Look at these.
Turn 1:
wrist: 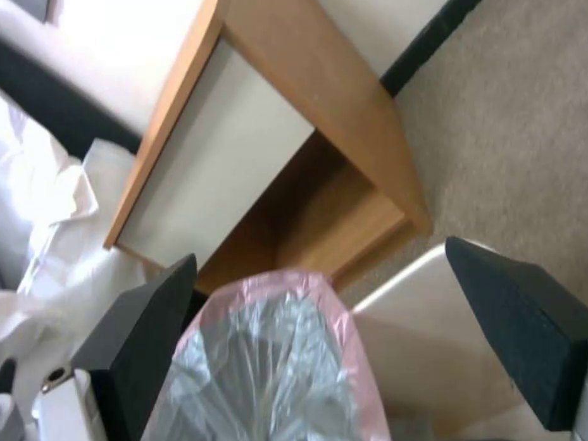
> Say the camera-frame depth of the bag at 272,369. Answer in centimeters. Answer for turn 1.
approx. 29.1 cm
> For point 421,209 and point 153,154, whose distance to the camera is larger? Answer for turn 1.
point 421,209
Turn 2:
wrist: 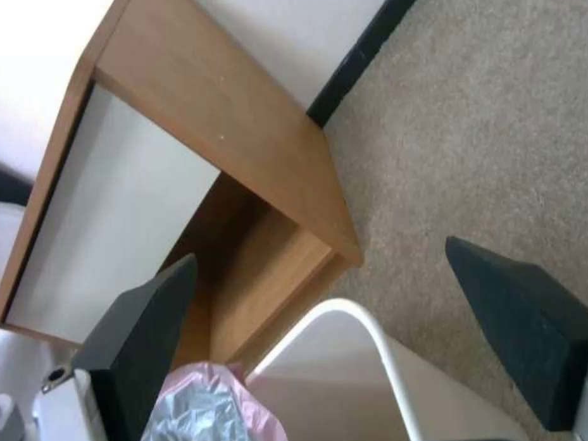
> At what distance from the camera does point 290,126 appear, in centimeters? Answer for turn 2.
approx. 61.8 cm
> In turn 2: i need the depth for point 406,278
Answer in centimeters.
approx. 48.7 cm
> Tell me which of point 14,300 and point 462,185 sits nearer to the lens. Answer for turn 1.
point 14,300
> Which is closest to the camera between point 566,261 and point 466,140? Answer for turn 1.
point 566,261
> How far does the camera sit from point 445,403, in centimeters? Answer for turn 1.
approx. 35.0 cm
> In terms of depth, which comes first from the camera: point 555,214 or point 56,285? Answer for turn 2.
point 555,214
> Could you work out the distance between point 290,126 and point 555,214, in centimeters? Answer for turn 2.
approx. 43.2 cm
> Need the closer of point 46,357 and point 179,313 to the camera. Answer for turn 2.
point 179,313
